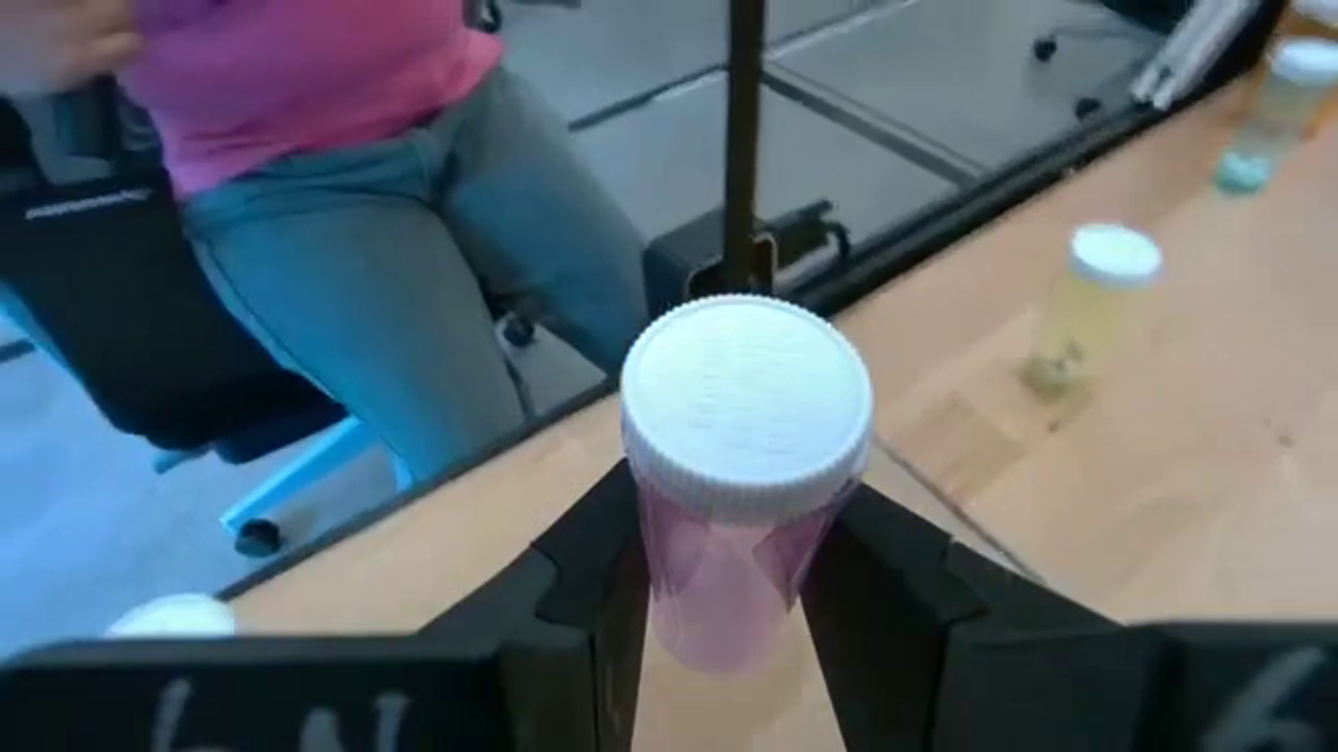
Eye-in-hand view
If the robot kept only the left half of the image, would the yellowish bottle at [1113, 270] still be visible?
no

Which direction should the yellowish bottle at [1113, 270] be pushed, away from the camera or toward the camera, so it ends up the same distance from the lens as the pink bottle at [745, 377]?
toward the camera

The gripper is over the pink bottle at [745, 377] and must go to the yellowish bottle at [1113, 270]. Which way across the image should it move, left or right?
right

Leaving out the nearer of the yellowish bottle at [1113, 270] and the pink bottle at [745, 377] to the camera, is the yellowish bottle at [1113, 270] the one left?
yes

